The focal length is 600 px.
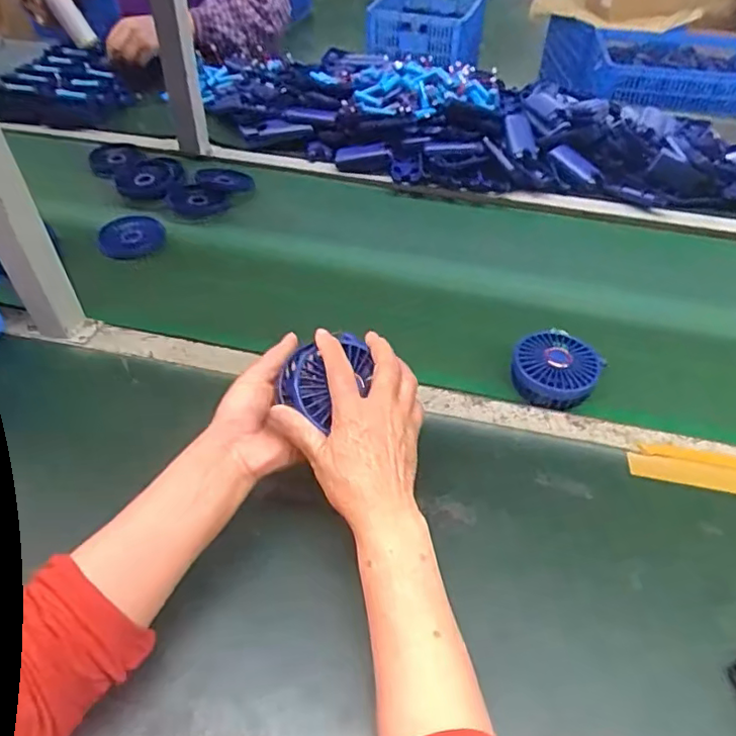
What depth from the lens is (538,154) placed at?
3.083ft

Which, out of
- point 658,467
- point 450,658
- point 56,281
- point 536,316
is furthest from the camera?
point 536,316

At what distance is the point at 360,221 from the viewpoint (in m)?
0.880

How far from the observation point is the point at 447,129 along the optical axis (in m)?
0.964

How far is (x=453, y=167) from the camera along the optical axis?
93.2cm

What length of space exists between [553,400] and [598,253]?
0.982 feet

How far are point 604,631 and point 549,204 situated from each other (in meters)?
0.637

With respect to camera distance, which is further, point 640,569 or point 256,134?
point 256,134

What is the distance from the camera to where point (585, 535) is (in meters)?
0.535

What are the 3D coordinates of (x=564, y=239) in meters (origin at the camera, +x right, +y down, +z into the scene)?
(0.279, -0.183, 0.851)

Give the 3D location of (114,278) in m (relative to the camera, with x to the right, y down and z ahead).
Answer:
(-0.335, -0.118, 0.792)

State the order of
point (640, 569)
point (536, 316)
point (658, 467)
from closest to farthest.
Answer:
point (640, 569)
point (658, 467)
point (536, 316)

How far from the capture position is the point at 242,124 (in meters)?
1.014

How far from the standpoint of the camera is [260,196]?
916 mm

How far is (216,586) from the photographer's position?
20.88 inches

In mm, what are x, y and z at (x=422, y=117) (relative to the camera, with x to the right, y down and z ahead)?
(87, -403, 966)

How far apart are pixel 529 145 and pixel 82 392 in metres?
0.737

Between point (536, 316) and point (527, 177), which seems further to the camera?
point (527, 177)

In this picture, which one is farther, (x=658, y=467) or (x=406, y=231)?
(x=406, y=231)

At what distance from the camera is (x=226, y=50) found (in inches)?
45.68

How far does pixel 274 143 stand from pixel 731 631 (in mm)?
889

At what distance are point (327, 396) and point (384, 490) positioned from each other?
9.5cm

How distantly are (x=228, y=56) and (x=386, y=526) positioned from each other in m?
1.051
